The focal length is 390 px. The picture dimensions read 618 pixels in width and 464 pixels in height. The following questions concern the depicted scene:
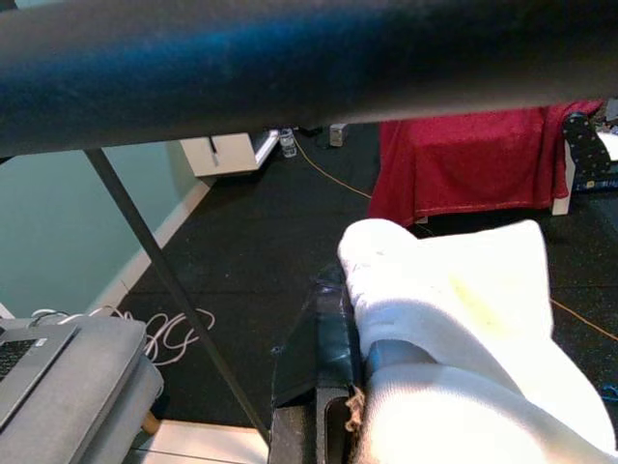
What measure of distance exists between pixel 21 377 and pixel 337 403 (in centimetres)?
95.6

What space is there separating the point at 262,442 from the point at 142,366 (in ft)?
1.101

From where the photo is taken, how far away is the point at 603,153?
0.912m

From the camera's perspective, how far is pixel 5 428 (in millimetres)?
703

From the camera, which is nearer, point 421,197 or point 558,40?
point 558,40

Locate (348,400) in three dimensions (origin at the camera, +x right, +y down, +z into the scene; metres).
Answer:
(0.006, 0.027, 0.061)

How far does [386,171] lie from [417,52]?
1.140 meters

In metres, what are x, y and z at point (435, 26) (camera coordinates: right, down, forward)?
(0.032, -0.051, 0.097)

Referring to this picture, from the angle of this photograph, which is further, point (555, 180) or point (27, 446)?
point (555, 180)

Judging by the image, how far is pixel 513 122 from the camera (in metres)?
1.036

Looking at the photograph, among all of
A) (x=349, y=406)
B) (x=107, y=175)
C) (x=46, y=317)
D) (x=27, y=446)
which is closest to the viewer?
(x=349, y=406)

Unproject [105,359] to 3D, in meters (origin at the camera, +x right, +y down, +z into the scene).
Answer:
(-0.424, 0.274, 0.804)

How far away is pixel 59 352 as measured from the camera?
0.812 m

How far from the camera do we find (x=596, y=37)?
0.240ft

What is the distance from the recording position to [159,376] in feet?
3.177

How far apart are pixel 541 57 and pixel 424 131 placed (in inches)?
42.92

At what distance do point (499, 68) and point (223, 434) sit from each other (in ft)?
3.495

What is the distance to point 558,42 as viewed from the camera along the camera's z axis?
7.6cm

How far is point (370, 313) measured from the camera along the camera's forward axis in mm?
72

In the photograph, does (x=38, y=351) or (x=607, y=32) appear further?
(x=38, y=351)

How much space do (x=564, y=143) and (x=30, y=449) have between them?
129.2cm

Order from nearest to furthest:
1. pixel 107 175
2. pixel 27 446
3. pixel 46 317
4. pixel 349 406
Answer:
pixel 349 406
pixel 107 175
pixel 27 446
pixel 46 317

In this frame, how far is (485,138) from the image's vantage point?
3.419ft
